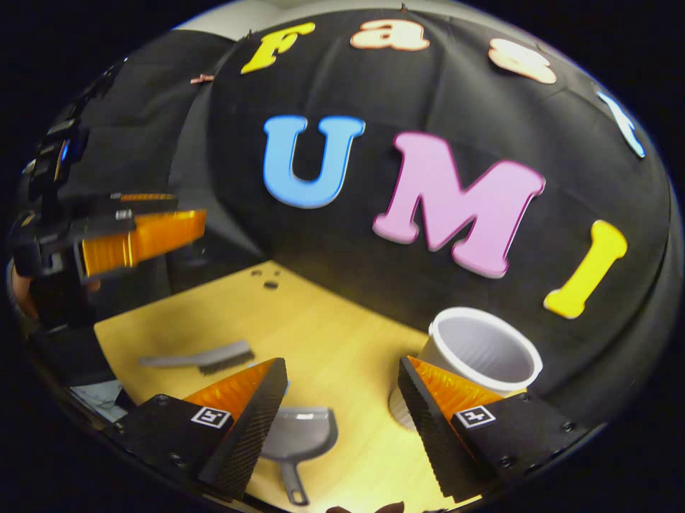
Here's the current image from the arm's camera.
Give a pixel on a white ribbed bin, and its distance along the optical axis in centimeters. If something is missing from the image, reply "not visible".
Answer:
x=479, y=353, 37.3cm
camera to the point at x=466, y=194 distance pls
[centimeters]
Answer:
44.7cm.
what is distance of the grey broom to the camera
[centimeters]
If something is missing from the image, reply "not visible".
Answer:
37.1cm.
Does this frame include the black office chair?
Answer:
No.
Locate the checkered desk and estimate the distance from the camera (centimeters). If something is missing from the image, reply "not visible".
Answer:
not visible
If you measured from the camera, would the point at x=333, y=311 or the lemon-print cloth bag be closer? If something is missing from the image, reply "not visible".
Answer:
not visible
Which lies at the greater depth: the point at x=422, y=114 or the pale wooden desk near x=318, y=335? If something is missing from the image, reply "not visible".
Answer:
The pale wooden desk near x=318, y=335.
